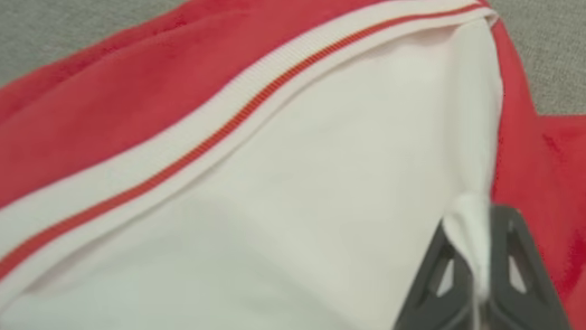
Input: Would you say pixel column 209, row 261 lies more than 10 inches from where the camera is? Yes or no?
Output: no
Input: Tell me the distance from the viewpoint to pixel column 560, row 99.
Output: 6.7 inches
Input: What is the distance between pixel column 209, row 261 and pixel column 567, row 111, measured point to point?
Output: 4.7 inches
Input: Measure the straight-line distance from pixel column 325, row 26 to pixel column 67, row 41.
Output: 4.5 inches
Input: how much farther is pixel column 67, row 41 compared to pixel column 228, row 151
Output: 3.3 inches
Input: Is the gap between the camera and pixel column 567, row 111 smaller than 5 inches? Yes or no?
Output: no
